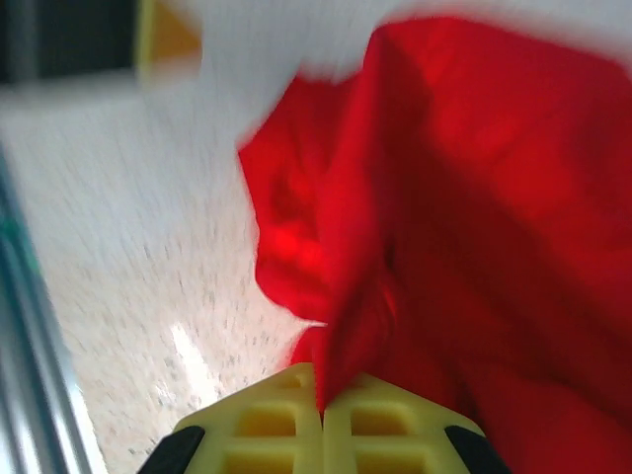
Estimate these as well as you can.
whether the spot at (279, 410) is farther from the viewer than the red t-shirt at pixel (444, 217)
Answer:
nope
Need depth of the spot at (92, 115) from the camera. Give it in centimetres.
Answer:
approximately 35.4 centimetres
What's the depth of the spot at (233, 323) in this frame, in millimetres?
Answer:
approximately 268 millimetres
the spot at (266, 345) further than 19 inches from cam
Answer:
nope
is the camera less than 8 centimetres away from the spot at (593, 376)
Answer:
nope
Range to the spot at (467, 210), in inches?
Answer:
approximately 9.5 inches
